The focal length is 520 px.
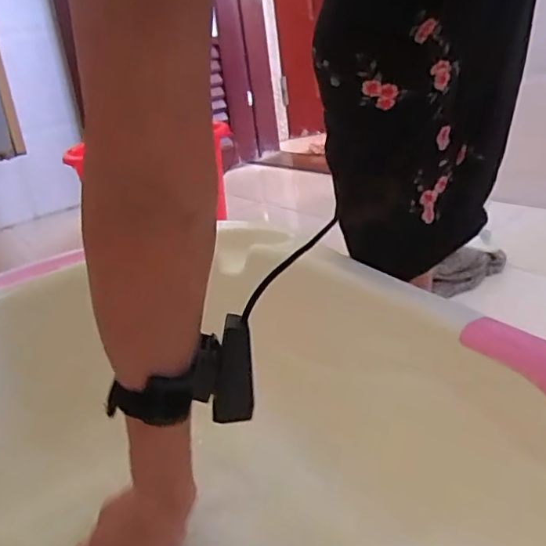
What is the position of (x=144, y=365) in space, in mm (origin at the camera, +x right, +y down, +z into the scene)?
(-78, 54, 309)

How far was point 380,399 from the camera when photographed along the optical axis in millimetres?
516

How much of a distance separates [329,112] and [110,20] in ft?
0.783

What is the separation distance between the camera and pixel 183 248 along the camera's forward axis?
290mm

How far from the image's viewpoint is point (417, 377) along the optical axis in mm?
511

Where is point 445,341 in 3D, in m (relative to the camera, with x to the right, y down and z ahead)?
(0.154, 0.060, 0.506)

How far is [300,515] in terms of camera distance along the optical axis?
49.0 centimetres

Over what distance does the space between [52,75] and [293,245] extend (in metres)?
1.330

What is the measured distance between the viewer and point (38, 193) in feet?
5.100

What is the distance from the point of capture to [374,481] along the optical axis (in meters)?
0.489

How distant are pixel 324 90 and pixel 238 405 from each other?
0.819ft

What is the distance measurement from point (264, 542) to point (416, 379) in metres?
0.198

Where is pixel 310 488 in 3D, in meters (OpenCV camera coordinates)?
(0.030, 0.192, 0.500)

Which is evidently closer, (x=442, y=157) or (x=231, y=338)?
(x=231, y=338)

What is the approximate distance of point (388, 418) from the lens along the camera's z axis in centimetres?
50.9

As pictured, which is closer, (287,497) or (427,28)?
(427,28)

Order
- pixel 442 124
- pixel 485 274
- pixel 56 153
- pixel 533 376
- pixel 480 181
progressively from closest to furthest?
1. pixel 533 376
2. pixel 442 124
3. pixel 480 181
4. pixel 485 274
5. pixel 56 153

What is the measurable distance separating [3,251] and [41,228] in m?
0.154

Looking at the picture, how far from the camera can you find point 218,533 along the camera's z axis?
486 mm

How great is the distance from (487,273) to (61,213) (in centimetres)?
128.8

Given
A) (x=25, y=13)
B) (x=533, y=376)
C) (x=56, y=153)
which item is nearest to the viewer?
(x=533, y=376)

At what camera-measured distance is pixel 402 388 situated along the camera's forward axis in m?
0.512
